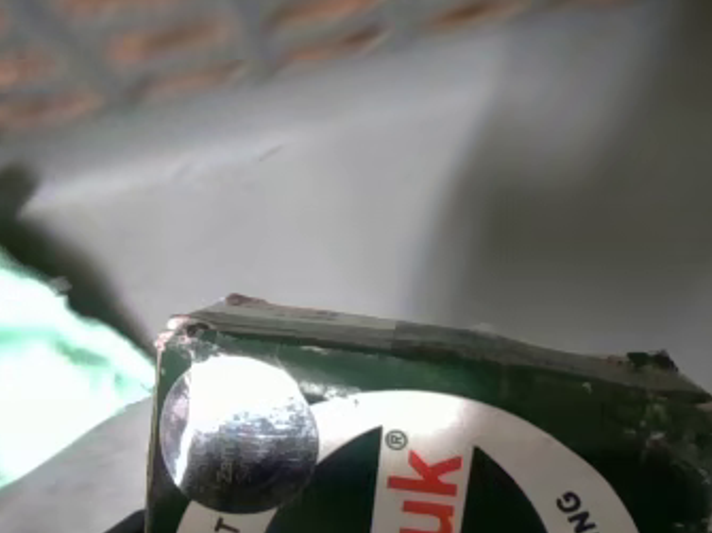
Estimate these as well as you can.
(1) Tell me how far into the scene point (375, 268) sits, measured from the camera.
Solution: Seen from the camera, point (375, 268) lies at a depth of 20.1 centimeters.
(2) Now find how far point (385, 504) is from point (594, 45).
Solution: Measured point to point, point (594, 45) and point (385, 504) are 16.8 centimeters apart.
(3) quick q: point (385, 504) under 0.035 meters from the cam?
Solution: No
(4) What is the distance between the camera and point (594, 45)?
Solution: Point (594, 45) lies at roughly 19.8 centimeters from the camera.
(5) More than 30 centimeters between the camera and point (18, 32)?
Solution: No
